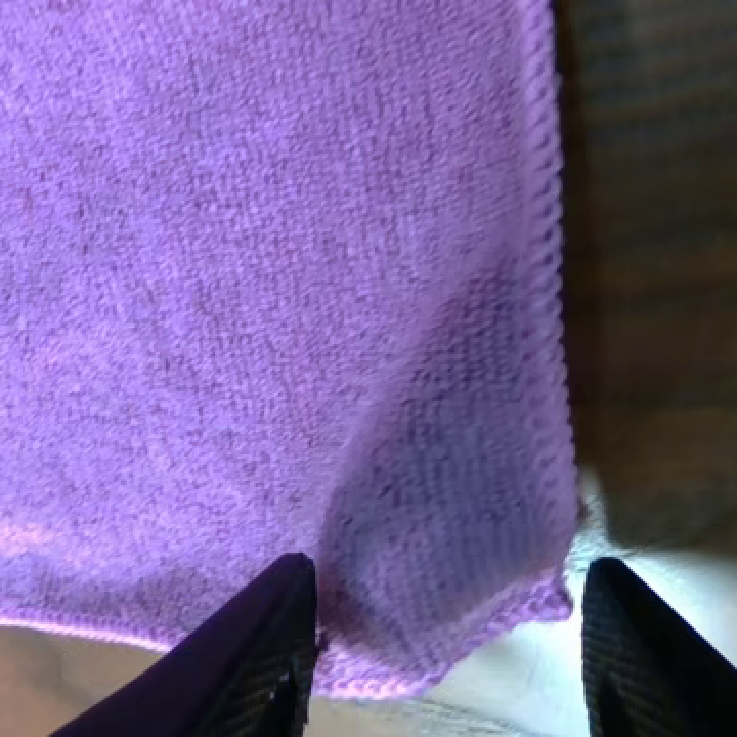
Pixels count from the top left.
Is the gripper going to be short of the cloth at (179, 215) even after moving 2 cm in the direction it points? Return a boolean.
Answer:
True
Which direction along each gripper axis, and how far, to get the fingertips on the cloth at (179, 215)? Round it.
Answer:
Move 5 cm left, 5 cm up and 4 cm forward.
